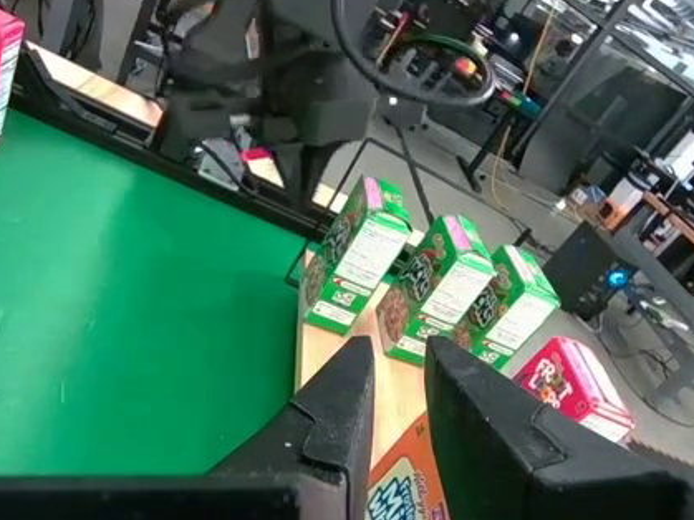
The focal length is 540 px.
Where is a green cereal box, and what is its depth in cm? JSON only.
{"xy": [449, 270], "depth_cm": 44.7}
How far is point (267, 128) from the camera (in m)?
0.374
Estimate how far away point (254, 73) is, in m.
0.372
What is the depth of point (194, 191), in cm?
62.9
